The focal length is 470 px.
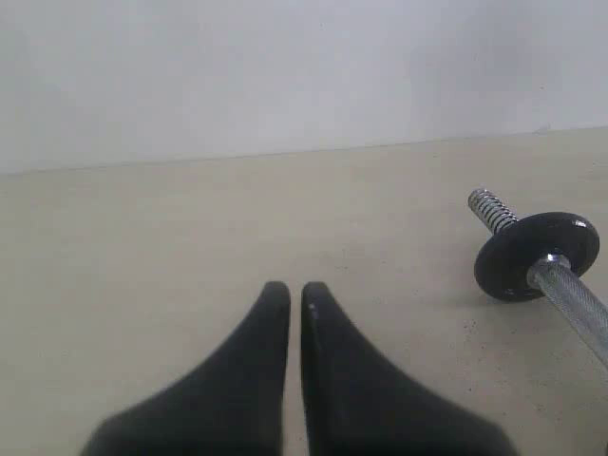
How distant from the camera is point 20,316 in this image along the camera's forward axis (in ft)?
1.40

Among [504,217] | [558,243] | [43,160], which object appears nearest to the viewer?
[558,243]

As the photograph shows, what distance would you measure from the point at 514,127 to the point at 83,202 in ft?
2.00

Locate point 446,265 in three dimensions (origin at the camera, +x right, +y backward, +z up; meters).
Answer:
(0.132, -0.427, -0.053)

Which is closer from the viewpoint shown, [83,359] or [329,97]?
[83,359]

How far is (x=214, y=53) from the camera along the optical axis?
2.013ft

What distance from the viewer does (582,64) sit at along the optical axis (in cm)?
63.5

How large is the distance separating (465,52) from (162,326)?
0.51 m

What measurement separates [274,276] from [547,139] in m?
0.45

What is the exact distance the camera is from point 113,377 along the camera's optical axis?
0.36 meters

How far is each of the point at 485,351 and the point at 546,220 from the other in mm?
103

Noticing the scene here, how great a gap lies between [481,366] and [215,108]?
0.48 metres

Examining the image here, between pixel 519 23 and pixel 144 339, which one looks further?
pixel 519 23

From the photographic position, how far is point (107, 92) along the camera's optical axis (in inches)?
25.27

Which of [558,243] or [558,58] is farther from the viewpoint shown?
[558,58]

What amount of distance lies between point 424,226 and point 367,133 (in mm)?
241

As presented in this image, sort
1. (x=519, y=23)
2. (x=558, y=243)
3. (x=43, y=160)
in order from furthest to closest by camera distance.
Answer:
(x=43, y=160) → (x=519, y=23) → (x=558, y=243)

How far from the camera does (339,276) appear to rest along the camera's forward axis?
16.87 inches

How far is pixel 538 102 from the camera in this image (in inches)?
26.23

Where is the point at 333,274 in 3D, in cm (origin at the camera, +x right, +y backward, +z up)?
(3.0, -43.4, -6.2)

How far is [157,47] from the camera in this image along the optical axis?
60.8 centimetres

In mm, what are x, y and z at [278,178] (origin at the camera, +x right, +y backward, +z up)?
(-31, -619, 38)

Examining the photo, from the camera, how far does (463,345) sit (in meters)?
0.34
